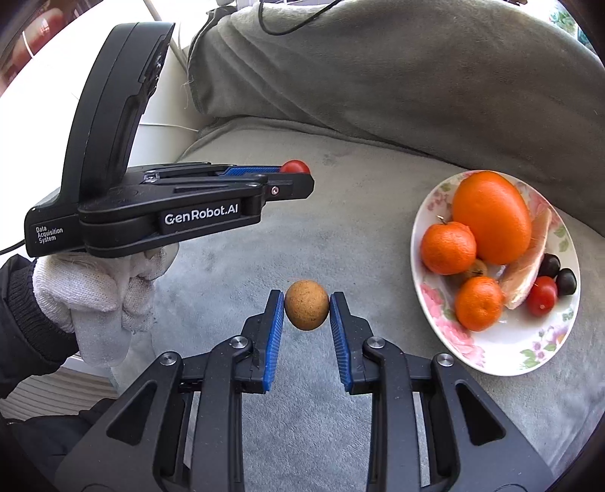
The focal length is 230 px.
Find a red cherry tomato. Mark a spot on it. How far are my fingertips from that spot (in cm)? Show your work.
Where the fingertips would meet: at (306, 303), depth ≈ 12.9 cm
Red cherry tomato: at (293, 166), depth ≈ 16.3 cm
Forward = object depth - fingertip depth = 16.3 - 12.9 = 3.4 cm
Right of the fingertips ≈ -0.9 cm
Down from the fingertips ≈ -8.9 cm
Straight-line distance = √(forward² + right² + down²) = √(3.4² + (-0.9)² + (-8.9)²) = 9.6 cm
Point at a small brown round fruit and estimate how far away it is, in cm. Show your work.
Position in the image: (307, 303)
Edges: (306, 279), (306, 330)
Size in the image = 330 - 279 = 51 px
Real size ≈ 2.8 cm
Depth = focal length × real size / size in the image = 230 × 2.8 / 51 = 12.6 cm
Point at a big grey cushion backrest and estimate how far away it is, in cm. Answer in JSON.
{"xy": [473, 84], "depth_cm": 12.3}
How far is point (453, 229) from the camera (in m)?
0.129
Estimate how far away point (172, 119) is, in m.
0.350
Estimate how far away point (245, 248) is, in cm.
23.9
